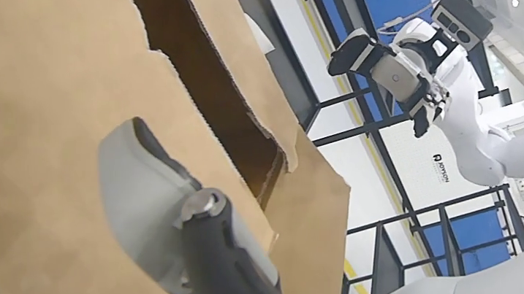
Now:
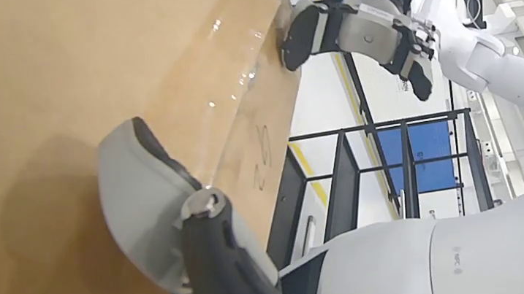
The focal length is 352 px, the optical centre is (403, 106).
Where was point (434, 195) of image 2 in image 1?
hidden
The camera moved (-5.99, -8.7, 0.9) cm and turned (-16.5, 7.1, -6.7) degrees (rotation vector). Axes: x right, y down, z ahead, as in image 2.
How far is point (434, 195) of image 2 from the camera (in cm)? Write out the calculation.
In image 1: hidden, so can't triangulate
Estimated depth ≈ 358.7 cm
